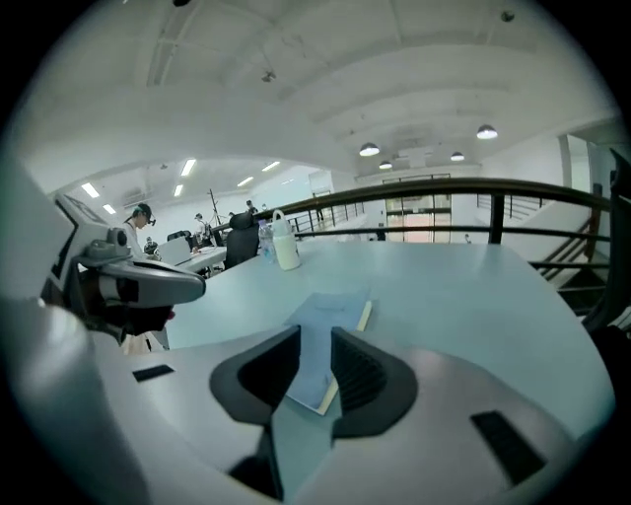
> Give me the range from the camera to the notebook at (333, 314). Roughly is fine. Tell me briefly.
I'd estimate 0.28 m.
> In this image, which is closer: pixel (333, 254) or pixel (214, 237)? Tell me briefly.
Going with pixel (333, 254).
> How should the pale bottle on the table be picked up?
Grip it gently around the body and keep it upright in case there is liquid inside.
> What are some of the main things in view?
Table, book, bottles, railing, chair, person, lamps, robot gripper
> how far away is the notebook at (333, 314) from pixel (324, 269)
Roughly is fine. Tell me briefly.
Close to 0.23 m.
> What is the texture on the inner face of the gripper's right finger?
It has a row of fine ridges.
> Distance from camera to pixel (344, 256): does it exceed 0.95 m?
no
